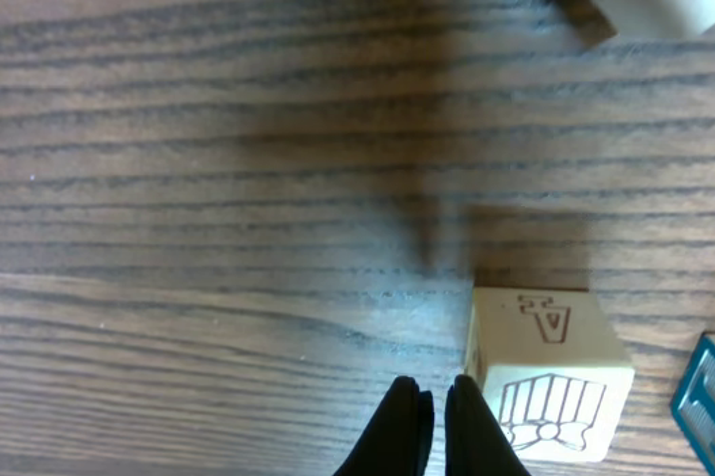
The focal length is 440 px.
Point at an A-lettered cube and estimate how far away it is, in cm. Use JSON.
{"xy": [548, 365], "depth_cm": 8.8}
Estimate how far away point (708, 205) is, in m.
0.103
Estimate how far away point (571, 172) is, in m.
0.100
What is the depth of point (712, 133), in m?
0.095
